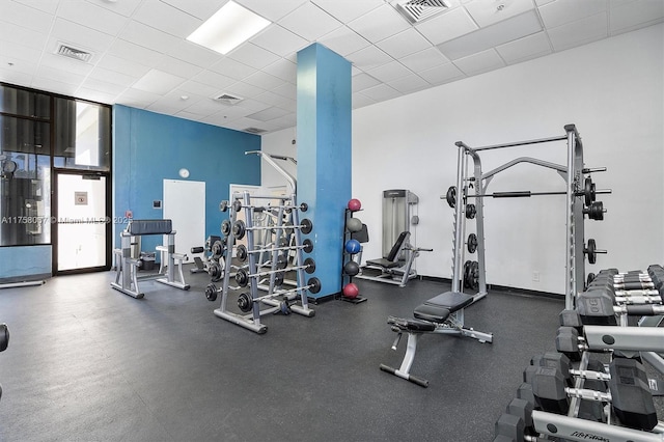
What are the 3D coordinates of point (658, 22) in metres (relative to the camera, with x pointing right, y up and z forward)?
(3.58, 2.18, 3.59)

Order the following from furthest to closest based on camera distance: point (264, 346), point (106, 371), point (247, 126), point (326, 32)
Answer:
point (247, 126), point (326, 32), point (264, 346), point (106, 371)

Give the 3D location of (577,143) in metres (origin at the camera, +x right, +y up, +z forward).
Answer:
(2.41, 0.76, 3.21)

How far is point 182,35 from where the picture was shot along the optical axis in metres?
3.85

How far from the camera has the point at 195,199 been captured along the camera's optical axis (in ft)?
24.3

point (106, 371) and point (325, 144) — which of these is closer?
point (106, 371)

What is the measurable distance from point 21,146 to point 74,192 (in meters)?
0.99

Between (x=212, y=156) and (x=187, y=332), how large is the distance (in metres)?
5.53

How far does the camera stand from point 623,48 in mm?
3818

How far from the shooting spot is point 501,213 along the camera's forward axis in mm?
4695

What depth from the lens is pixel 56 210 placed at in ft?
18.7

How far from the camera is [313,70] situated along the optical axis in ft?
13.3

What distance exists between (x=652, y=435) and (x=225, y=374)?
7.16 feet

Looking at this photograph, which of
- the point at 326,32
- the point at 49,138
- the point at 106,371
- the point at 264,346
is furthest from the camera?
the point at 49,138

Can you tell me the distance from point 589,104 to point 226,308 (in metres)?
5.06

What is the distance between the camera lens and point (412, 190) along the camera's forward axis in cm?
565

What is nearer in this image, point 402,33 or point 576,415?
point 576,415

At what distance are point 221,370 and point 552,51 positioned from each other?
206 inches

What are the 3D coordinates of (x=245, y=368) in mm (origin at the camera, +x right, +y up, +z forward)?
(-621, -1059, 2346)

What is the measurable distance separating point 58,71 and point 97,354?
4446mm

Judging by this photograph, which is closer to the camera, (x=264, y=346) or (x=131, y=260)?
(x=264, y=346)

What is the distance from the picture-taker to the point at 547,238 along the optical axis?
4.31 metres

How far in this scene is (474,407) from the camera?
1.87m
